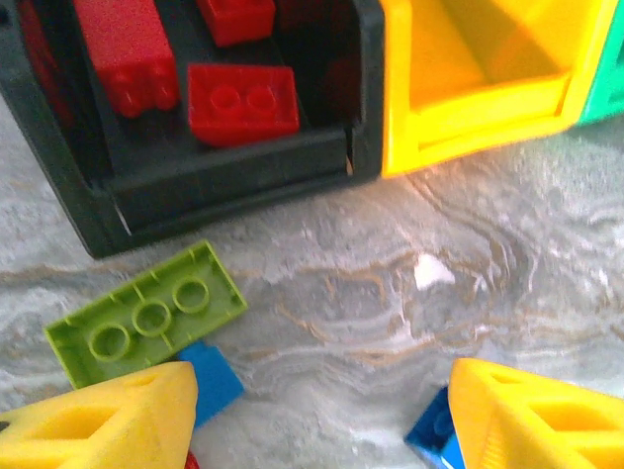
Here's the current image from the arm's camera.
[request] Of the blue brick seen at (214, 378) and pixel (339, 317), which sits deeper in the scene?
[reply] pixel (339, 317)
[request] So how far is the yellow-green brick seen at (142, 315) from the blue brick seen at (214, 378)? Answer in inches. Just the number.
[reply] 1.5
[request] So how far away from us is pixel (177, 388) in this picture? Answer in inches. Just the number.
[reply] 3.3
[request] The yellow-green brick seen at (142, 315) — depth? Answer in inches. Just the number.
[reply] 5.7
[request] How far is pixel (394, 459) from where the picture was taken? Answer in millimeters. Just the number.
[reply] 163
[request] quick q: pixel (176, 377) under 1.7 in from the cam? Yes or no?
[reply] no
